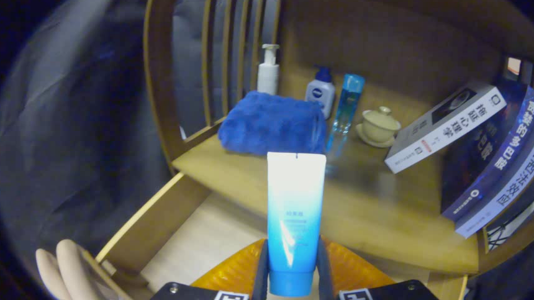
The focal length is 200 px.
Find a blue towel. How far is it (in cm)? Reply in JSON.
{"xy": [273, 123], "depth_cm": 29.2}
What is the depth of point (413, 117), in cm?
39.3
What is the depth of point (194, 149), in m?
0.312
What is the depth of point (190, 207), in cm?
33.0
